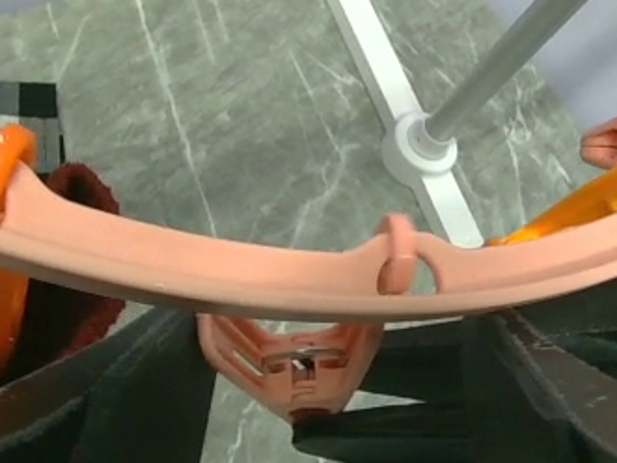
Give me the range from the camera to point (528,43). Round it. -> 45 centimeters, roughly.
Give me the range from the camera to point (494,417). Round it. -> 11 centimeters, roughly.
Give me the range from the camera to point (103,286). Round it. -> 10 centimeters, roughly.
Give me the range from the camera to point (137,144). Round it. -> 51 centimeters, roughly.
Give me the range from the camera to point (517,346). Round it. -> 11 centimeters, roughly.
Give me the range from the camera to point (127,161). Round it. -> 51 centimeters, roughly.
